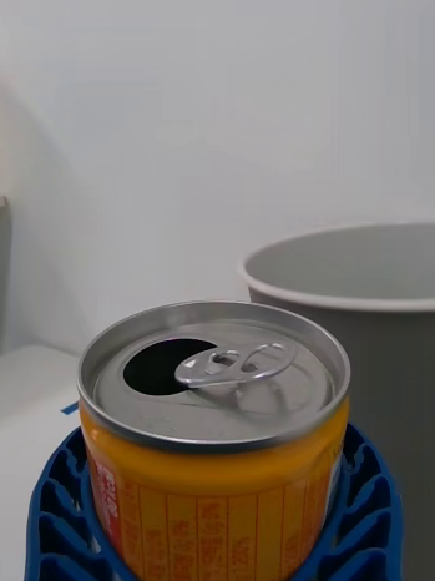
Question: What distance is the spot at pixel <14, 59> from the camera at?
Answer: 27 inches

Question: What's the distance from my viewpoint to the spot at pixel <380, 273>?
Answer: 16 inches

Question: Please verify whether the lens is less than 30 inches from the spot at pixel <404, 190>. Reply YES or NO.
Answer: YES

